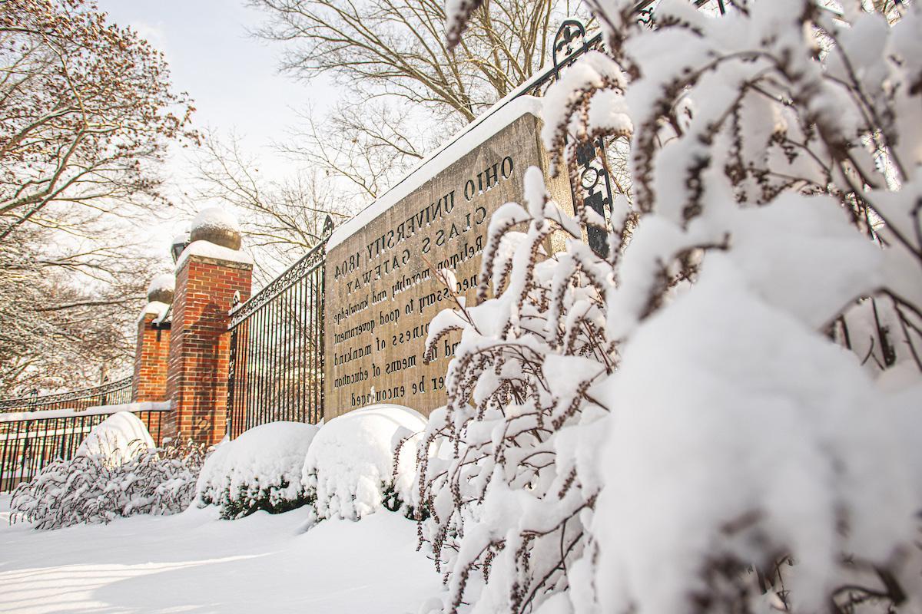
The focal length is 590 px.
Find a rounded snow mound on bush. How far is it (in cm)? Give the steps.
Position in the image: (257, 470)
Edge pixels: (199, 503), (316, 432)
Size in the image = √((316 - 199)² + (503 - 432)²) = 137 px
Actual size ≈ 102.3 cm
Depth = focal length × actual size / size in the image = 590 × 102.3 / 137 = 440.6 cm
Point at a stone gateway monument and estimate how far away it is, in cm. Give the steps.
Position in the image: (409, 258)
Edge pixels: (326, 418), (522, 97)
Size in the image = √((522 - 326)² + (418 - 97)²) = 376 px
Actual size ≈ 293.3 cm
Depth = focal length × actual size / size in the image = 590 × 293.3 / 376 = 460.2 cm
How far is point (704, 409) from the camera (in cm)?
136.5
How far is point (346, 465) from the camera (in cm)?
369.5
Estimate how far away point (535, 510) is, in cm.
179.8
